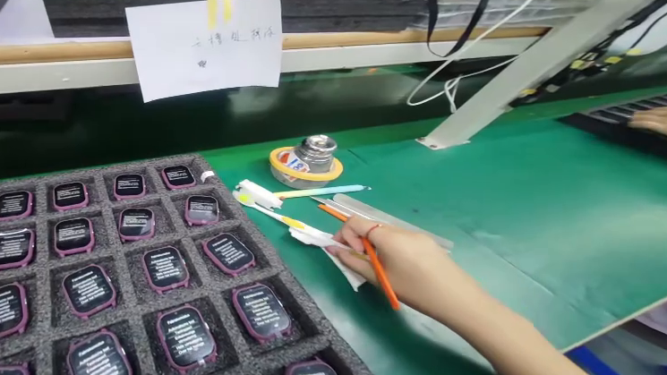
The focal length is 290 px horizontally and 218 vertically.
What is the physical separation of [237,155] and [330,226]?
0.675 feet

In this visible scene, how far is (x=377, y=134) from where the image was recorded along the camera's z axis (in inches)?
27.26

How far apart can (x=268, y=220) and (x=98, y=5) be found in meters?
0.345

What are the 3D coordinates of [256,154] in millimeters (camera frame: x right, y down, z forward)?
(-119, -74, 522)

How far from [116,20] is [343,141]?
0.494 meters

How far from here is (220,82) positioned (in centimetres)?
25.3

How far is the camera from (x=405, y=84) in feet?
4.363

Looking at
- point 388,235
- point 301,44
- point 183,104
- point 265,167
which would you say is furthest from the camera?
point 183,104

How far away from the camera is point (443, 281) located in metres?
0.325

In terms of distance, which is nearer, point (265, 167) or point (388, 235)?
point (388, 235)

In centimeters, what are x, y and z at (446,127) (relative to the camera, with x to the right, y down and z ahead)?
(17.9, -14.6, 66.2)

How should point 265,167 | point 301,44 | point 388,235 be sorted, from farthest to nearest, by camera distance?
point 265,167 > point 388,235 > point 301,44

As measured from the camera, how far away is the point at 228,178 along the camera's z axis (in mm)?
423

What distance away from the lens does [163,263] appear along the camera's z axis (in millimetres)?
253

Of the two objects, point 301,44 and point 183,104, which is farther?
point 183,104

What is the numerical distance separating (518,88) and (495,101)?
0.102ft

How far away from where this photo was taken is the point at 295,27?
0.275 meters

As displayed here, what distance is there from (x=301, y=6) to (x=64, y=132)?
0.559 m

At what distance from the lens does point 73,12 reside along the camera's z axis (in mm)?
133

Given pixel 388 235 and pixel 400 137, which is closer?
pixel 388 235

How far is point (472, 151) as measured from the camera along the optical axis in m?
0.699

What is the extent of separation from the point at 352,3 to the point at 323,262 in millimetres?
352

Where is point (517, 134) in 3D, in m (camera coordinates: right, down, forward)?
(0.321, -0.150, 0.812)
